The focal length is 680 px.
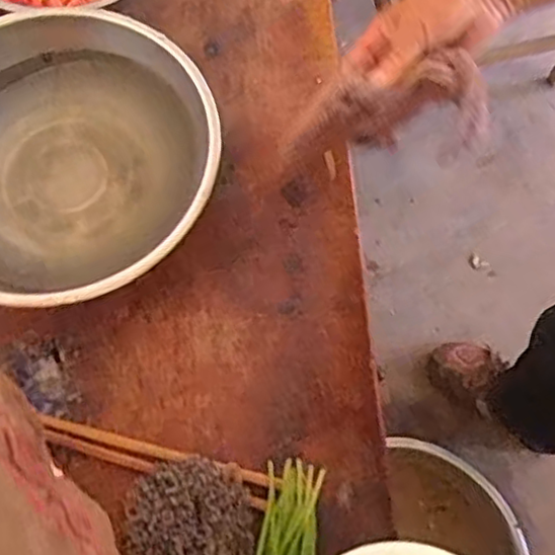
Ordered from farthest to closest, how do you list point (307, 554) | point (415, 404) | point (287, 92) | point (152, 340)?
point (415, 404) > point (287, 92) > point (152, 340) > point (307, 554)

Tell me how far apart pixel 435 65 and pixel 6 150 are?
33.7 centimetres

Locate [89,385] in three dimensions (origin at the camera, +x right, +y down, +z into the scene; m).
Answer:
(-0.135, 0.076, 0.497)

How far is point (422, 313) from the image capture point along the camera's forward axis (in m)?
1.161

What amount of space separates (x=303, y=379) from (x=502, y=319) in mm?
726

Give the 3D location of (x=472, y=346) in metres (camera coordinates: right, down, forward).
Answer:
(0.310, 0.106, 1.133)

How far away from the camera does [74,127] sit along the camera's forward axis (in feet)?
1.761

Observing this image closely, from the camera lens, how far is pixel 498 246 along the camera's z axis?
120.5cm

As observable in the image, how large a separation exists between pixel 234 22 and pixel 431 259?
70.7 cm

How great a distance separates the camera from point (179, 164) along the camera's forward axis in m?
0.517

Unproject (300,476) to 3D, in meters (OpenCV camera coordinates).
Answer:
(0.014, 0.129, 0.475)

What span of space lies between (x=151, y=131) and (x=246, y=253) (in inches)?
4.87

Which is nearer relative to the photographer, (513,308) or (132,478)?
(132,478)

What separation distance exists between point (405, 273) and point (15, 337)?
796mm

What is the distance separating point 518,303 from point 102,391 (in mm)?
848

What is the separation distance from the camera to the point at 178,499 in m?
0.448

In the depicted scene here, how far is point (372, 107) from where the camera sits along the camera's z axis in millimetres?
471

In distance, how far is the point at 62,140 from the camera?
0.537m

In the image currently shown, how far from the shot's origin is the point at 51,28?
511mm

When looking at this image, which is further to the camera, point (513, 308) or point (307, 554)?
point (513, 308)

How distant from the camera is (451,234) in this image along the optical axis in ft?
3.963

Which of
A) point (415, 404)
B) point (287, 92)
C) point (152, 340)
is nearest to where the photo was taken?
point (152, 340)

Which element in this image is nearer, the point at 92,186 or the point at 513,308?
the point at 92,186
